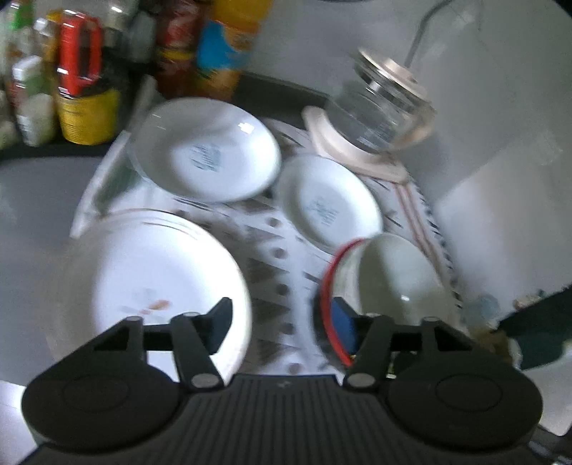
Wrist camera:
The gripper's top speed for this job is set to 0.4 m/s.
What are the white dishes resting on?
They are resting on a light cloth with a dark pattern, spread over a dark surface.
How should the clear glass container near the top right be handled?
Gently, with a light grip
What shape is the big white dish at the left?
Round
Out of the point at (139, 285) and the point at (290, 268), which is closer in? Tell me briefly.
Should be the point at (139, 285).
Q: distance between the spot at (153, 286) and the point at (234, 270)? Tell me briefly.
They're about 8.5 centimeters apart.
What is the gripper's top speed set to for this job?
0.4 m/s
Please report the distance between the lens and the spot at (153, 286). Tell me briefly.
24.1 centimeters.
